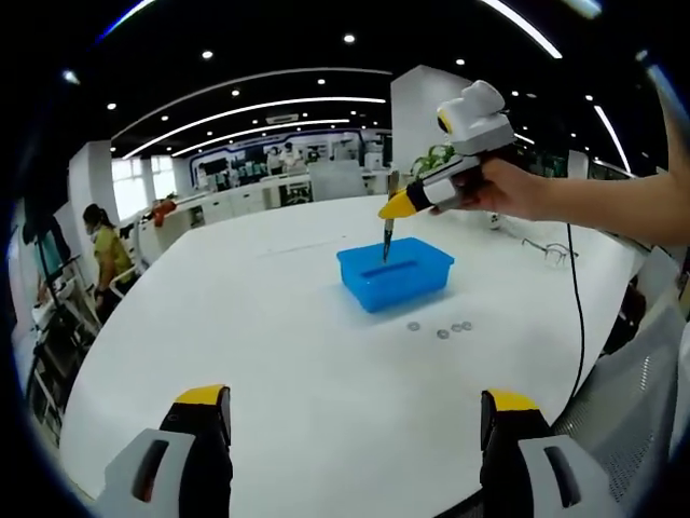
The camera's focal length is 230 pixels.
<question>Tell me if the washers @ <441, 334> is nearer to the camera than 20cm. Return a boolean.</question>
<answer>False</answer>
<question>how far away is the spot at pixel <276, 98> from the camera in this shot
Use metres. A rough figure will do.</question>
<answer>Somewhere near 3.34m.</answer>
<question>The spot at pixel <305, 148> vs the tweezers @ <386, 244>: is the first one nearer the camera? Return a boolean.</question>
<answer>False</answer>
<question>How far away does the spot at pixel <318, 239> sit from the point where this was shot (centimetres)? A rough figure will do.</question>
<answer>That's 61cm.</answer>
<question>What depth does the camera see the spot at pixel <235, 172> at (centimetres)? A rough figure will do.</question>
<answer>It's about 434cm away.</answer>
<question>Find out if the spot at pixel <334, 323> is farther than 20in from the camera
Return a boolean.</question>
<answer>False</answer>
